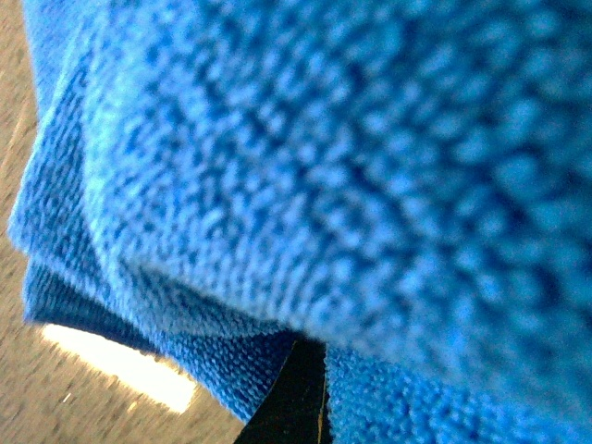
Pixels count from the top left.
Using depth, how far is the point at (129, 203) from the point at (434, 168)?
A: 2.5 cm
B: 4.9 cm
B
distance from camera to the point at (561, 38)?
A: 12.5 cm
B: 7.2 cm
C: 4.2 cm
C
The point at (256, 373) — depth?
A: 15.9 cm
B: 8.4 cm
B
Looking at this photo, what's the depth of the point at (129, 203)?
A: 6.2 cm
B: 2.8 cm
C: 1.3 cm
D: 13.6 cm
A
